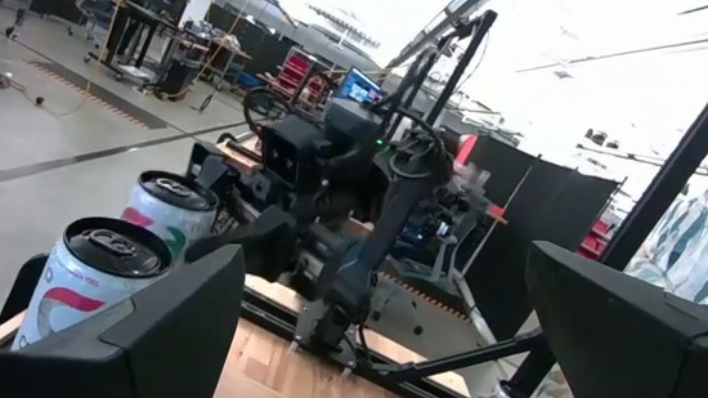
Please tell me the depth of the spot at (600, 74) as seen from the camera. Give it in m. A rough figure will do. Digits only.
4.4

what is distance between the spot at (549, 392) and the spot at (307, 360)
Give it in m. A rough figure will do. Digits only.
2.7

Which has the larger distance to the camera, the spot at (549, 392) or the spot at (307, 360)?
spot at (549, 392)

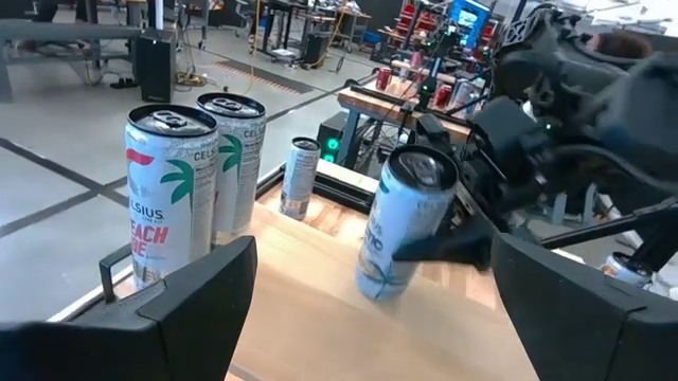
Please tell me the depth of the spot at (246, 56) as seen from the camera. Give it in m. A rough figure will do. Digits only.
5.2

what is distance between the spot at (246, 56) and the spot at (24, 103)
Give it in m. A rough figure will do. Digits only.
3.1

Which has the larger distance to the camera, the spot at (204, 158) or the spot at (24, 103)?
spot at (24, 103)

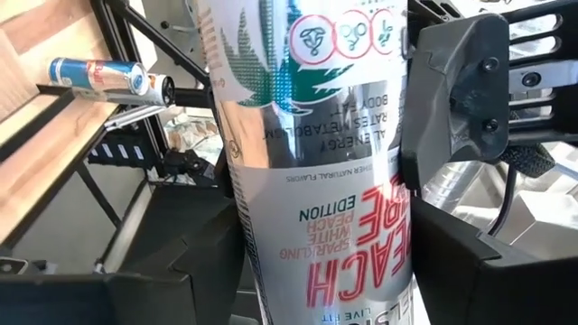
Please tell me the depth of the spot at (68, 18) as seen from the camera. Give it in m. A rough figure will do. Digits only.
0.5

what is distance between the spot at (381, 243) and the spot at (130, 199)
Give it in m. A rough figure will do. Digits only.
2.6

Which has the larger distance to the camera, the spot at (294, 185) or the spot at (162, 147)?
spot at (162, 147)

